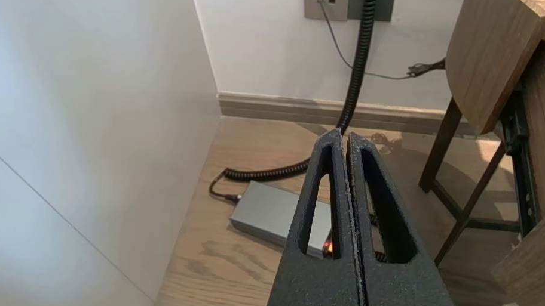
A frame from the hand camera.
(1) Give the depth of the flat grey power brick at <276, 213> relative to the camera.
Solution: 0.820 m.
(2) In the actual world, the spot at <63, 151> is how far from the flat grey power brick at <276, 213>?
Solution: Straight line: 0.432 m.
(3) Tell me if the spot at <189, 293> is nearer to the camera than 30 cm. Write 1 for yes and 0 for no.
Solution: 0
